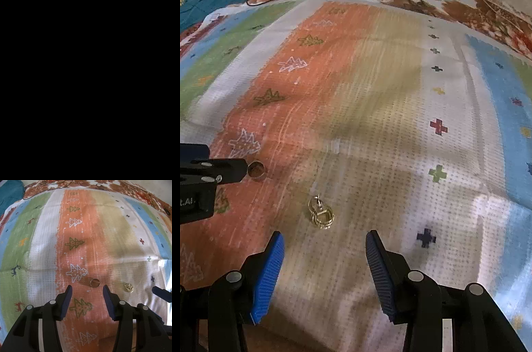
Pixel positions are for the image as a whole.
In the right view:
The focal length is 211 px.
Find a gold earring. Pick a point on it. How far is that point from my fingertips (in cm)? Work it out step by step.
Where the fingertips would meet: pixel (330, 244), depth ≈ 12.9 cm
Gold earring: pixel (320, 215), depth ≈ 16.9 cm
Ahead = object depth − fingertip depth = 16.9 − 12.9 = 4.0 cm
Right of the fingertips ≈ -0.7 cm
Down from the fingertips ≈ -1.3 cm
Straight-line distance = √(ahead² + right² + down²) = √(4.0² + (-0.7)² + (-1.3)²) = 4.3 cm
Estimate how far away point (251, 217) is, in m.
0.174
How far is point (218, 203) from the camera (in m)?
0.180
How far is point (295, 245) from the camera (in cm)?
16.1
